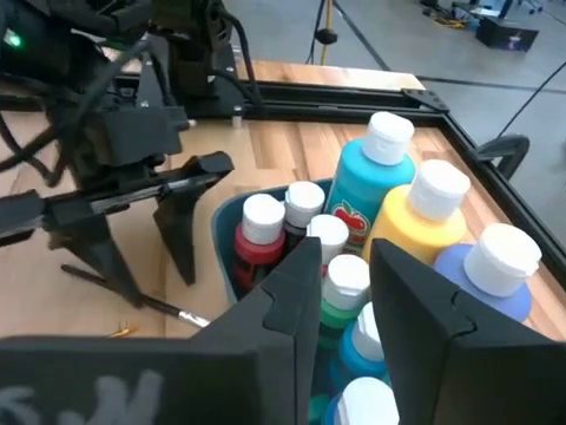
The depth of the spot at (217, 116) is 48.2cm.
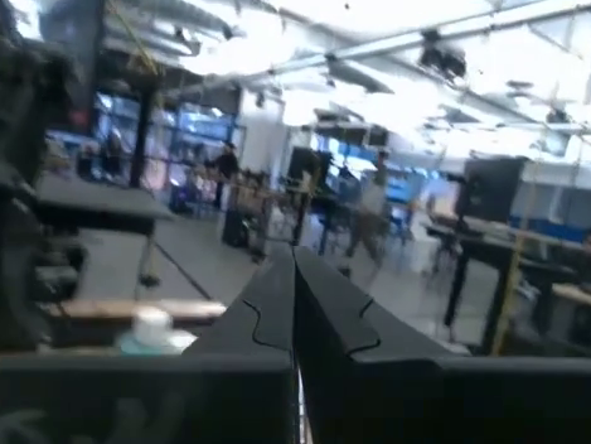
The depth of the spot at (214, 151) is 521.0cm.
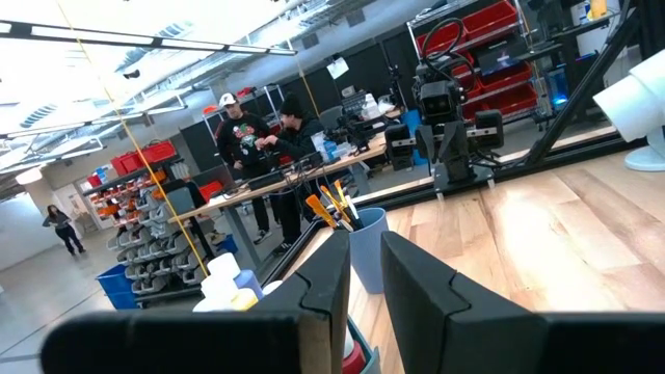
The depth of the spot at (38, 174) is 479.1cm.
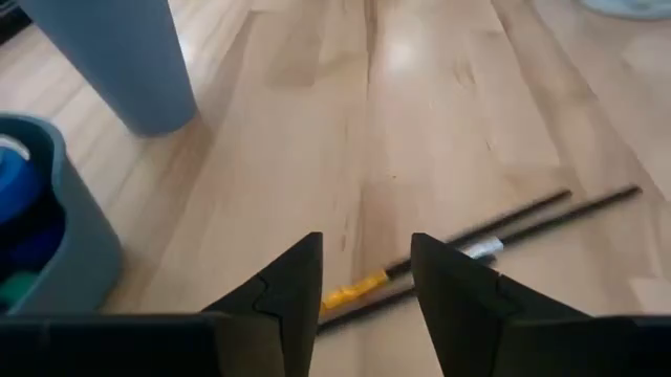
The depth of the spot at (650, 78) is 28.3cm.
